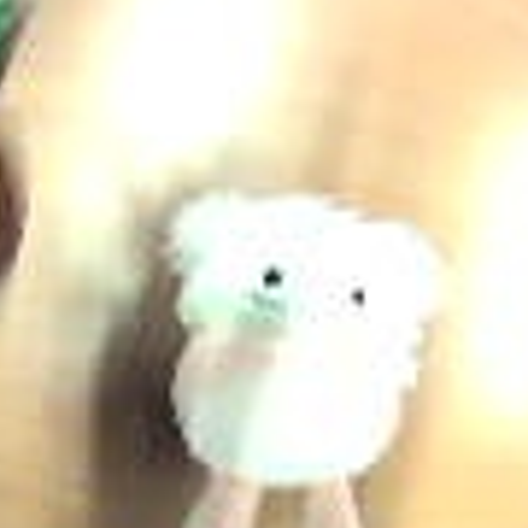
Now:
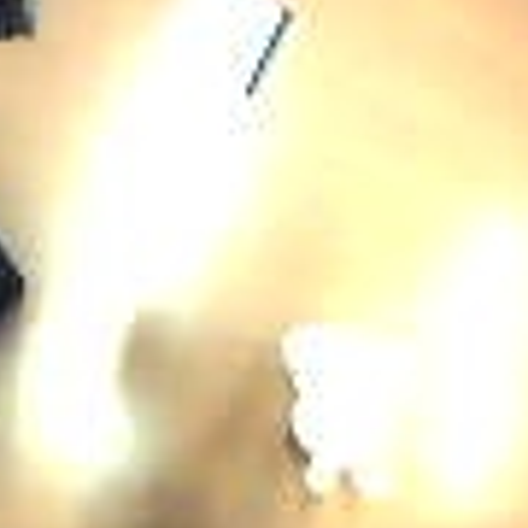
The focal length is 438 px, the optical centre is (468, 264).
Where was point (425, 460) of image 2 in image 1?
[468, 436]
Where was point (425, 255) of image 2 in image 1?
[478, 67]
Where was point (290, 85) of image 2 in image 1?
out of view
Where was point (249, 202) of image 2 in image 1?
out of view
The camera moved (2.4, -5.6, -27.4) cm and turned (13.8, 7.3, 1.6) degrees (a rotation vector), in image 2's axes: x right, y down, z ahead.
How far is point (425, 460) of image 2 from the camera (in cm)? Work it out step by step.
Match in image 1: (468, 436)
Lens distortion: too large to triangulate
Depth by eye ≈ 55.4 cm
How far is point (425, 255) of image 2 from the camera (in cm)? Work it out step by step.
Match in image 1: (478, 67)
Lens distortion: too large to triangulate
Depth by eye ≈ 61.2 cm
